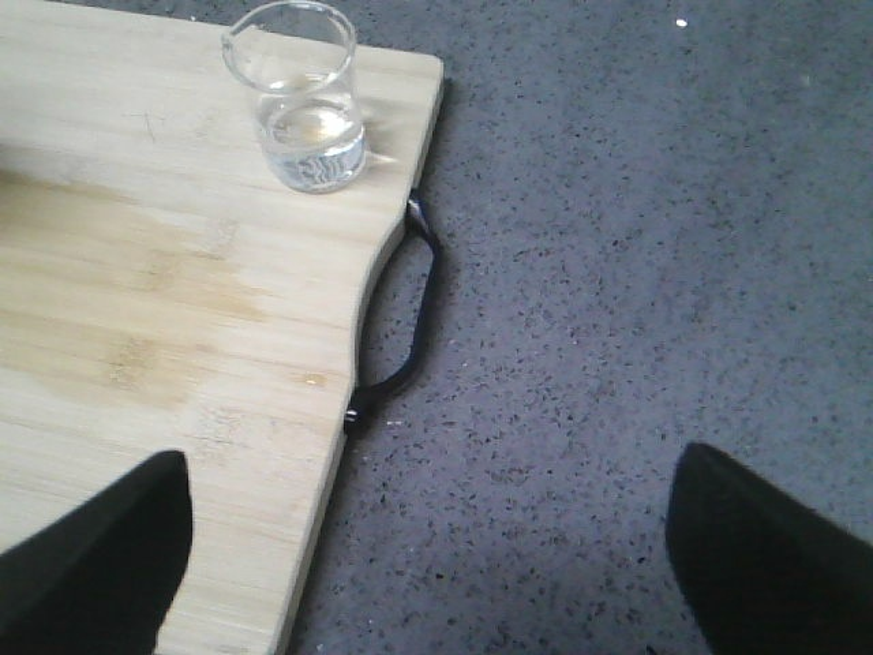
Query: The black handle — depth, in cm? Tell me briefly.
Result: The scene depth at the black handle is 24.6 centimeters.
Query: Which side of the fingers is the black handle on, and how far over, in cm? Answer in a sentence.
Result: Compared with the fingertips, the black handle sits off to the side by 2.6 centimeters to the left.
